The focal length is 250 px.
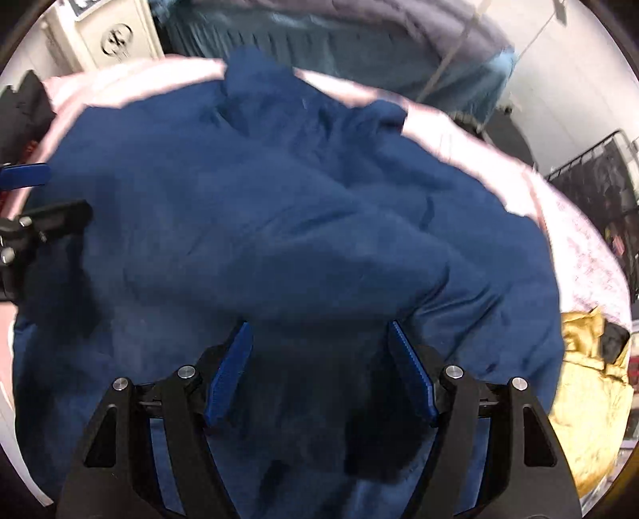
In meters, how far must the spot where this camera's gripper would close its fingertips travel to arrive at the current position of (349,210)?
0.065

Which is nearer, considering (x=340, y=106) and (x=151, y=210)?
(x=151, y=210)

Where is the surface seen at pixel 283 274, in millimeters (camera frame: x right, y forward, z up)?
(-17, 117, -7)

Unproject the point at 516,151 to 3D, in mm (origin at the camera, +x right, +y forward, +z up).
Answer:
(694, 594, 379)

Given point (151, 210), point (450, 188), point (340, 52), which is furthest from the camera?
point (340, 52)

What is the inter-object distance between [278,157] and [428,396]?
0.490 ft

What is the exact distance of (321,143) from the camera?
158mm

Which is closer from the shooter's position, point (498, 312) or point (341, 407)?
point (341, 407)

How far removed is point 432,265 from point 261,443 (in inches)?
4.95

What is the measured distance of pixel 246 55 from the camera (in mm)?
159

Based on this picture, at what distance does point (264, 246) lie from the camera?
0.391 ft

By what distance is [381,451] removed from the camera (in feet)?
0.305

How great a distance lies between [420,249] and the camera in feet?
0.414

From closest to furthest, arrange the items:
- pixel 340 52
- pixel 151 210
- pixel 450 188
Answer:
pixel 151 210, pixel 450 188, pixel 340 52

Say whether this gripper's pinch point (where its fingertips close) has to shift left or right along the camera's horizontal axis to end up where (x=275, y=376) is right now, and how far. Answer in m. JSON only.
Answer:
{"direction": "left", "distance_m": 0.021}

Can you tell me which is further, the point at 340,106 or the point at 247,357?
the point at 340,106

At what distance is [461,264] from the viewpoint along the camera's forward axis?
130 mm

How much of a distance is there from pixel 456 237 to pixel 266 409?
0.475 ft

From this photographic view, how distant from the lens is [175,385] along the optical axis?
0.200 feet

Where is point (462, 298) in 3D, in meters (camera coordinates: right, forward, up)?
(0.084, 0.125, -0.023)

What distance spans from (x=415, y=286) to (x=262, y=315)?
0.079 m

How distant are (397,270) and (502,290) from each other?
0.289 feet

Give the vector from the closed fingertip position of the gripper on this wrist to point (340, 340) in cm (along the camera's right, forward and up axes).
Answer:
(0.9, -1.7, -0.2)

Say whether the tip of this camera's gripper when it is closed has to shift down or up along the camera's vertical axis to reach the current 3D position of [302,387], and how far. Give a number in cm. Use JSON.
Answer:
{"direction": "down", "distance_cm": 2.3}

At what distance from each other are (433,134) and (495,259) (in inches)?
7.17

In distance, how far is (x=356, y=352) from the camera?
0.365 feet

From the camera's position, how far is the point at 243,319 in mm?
109
